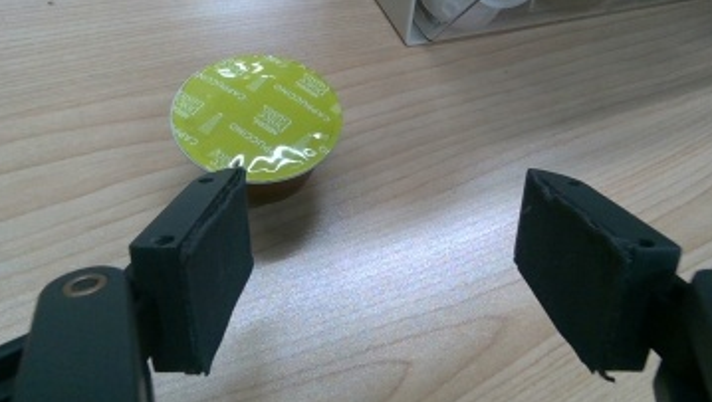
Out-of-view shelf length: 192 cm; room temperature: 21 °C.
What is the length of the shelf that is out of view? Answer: The out-of-view shelf is 192 cm long.
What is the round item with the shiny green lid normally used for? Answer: Making a coffee drink
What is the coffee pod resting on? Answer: A light wood-grain surface
Tell me how far into the scene the capsule near column 256, row 121 sits, measured from the camera. Use a full sentence. Answer: The depth of the capsule near column 256, row 121 is 134 millimeters.
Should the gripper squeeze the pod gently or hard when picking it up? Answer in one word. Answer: Gently
the depth at the surface at column 135, row 175? Use a full sentence. Answer: In camera coordinates, the surface at column 135, row 175 has a depth of 159 millimeters.
